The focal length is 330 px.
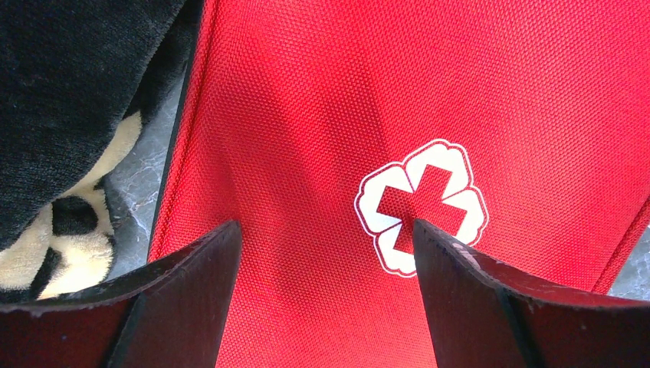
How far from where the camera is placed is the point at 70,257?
0.200 m

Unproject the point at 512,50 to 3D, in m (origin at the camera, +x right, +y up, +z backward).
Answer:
(0.079, 0.058, -0.143)

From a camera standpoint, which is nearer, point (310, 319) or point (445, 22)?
point (445, 22)

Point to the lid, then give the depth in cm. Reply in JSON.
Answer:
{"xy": [460, 92], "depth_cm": 14.7}

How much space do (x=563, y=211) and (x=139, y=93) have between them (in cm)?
24.9

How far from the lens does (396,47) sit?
0.139 m

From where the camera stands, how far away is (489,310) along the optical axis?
0.252ft

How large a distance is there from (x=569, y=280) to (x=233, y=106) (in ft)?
0.630

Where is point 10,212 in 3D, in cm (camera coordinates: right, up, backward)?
(-13.9, -1.2, -14.3)

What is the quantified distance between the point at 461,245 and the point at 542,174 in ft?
0.268

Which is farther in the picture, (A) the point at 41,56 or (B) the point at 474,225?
(B) the point at 474,225

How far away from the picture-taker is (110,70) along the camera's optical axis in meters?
0.148

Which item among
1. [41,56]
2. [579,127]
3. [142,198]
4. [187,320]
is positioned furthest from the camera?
[142,198]

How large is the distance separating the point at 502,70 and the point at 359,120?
67 millimetres

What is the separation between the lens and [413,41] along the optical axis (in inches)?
5.49

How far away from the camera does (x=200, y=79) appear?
0.453 ft

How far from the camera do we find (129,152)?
231 millimetres

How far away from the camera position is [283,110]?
0.142 metres
